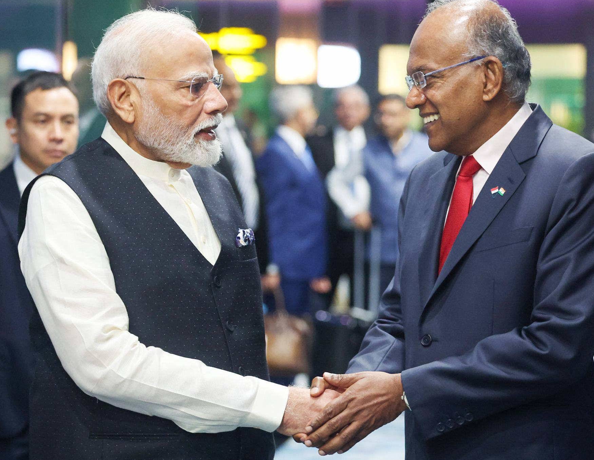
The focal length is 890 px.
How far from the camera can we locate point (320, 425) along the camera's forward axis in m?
2.04

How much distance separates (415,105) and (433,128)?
7 centimetres

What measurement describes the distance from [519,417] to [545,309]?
0.24 m

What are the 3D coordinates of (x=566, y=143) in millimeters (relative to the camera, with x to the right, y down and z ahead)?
(576, -185, 1879)

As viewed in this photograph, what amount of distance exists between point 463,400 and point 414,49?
2.58ft

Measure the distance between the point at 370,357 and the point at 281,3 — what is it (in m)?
9.23

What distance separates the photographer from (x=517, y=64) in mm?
1960

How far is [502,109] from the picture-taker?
198 centimetres

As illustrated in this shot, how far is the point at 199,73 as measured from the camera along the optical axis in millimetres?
2046

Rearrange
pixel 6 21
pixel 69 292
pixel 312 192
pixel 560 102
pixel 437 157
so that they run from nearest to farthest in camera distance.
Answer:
pixel 69 292
pixel 437 157
pixel 6 21
pixel 312 192
pixel 560 102

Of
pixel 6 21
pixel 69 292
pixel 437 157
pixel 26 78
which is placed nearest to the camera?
pixel 69 292

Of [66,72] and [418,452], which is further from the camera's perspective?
[66,72]

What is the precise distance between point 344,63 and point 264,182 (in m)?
5.49

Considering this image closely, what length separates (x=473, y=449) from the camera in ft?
6.11

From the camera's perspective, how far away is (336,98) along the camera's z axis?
24.2ft

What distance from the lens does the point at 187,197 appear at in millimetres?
2114

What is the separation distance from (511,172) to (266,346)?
770 mm

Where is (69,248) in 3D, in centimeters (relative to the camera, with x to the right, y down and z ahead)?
(-47, 4, 184)

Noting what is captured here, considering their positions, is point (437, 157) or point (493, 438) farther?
point (437, 157)

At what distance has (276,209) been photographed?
598cm

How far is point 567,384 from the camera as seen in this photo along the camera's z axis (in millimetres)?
1792

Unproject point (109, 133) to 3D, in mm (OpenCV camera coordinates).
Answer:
(-440, -226, 2081)

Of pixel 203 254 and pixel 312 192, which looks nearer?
pixel 203 254
